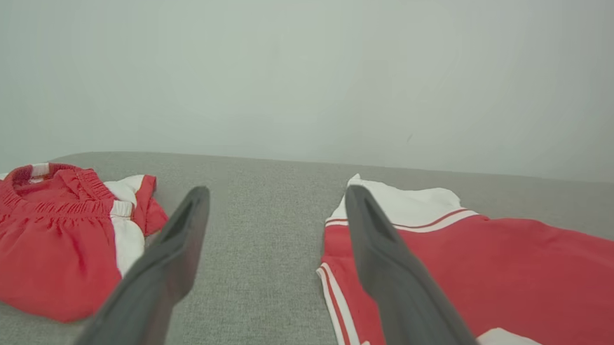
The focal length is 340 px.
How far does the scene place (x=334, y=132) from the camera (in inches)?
25.76

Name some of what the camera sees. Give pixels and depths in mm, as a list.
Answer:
- shorts [34,249]: 221 mm
- shirt [559,284]: 291 mm

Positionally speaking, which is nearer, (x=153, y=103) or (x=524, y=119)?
(x=153, y=103)

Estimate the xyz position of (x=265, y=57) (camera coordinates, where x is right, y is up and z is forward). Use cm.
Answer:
(-6.9, 19.6, 58.6)

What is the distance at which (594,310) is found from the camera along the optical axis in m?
0.271

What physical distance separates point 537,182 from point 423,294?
1.803ft

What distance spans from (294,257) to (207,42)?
42.8cm

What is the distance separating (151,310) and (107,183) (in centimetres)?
31.4

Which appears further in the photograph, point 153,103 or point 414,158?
point 414,158

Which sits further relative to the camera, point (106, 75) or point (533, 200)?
point (106, 75)

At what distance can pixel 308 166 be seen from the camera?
0.473 m

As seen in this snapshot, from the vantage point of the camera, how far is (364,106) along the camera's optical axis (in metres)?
0.641

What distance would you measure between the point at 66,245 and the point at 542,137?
0.804 m

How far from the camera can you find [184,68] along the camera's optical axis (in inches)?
22.71

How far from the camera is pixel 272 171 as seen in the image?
445 millimetres

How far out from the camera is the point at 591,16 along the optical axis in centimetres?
62.2

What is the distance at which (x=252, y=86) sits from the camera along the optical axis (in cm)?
60.2

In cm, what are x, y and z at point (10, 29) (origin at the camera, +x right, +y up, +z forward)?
(-49.2, 24.2, 52.0)
